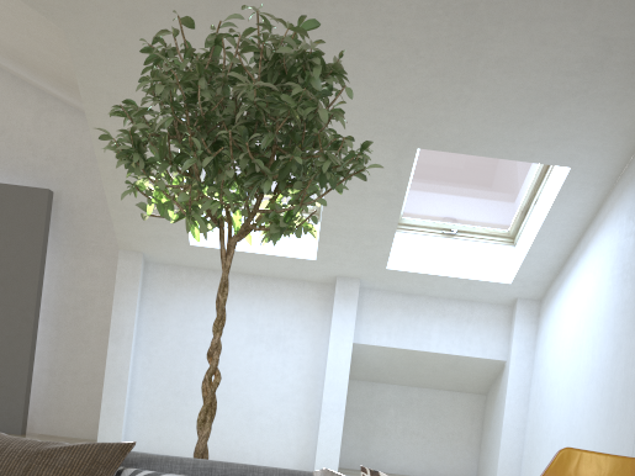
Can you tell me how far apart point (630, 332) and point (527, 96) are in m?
1.60

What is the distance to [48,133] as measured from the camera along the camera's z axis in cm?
1048

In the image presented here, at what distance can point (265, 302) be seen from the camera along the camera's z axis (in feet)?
31.1

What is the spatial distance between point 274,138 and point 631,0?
3.50 meters

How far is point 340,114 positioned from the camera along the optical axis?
3.31 m

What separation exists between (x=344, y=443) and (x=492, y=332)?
6.01 ft

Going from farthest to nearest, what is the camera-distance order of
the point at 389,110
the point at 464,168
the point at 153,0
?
the point at 464,168, the point at 389,110, the point at 153,0

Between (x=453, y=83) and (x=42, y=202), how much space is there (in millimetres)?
4689

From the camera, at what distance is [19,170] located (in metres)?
10.4

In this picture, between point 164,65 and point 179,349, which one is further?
point 179,349

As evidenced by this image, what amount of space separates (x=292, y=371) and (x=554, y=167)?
2.90 metres

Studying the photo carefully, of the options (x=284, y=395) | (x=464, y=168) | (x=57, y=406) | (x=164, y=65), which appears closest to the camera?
(x=164, y=65)

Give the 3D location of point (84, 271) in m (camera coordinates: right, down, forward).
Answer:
(-2.18, 0.33, 10.34)

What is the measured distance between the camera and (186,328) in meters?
9.45

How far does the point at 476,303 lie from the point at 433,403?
127 cm

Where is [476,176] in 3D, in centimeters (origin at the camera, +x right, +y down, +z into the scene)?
(122, -46, 846)

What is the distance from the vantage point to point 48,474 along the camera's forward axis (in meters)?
2.65

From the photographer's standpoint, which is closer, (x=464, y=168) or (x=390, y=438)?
(x=464, y=168)

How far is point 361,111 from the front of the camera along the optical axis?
720 centimetres

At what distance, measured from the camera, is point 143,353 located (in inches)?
371

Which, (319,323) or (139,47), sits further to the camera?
(319,323)

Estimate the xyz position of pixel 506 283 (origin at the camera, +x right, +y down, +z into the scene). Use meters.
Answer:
(1.58, 0.38, 9.14)

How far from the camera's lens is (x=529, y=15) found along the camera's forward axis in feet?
20.4
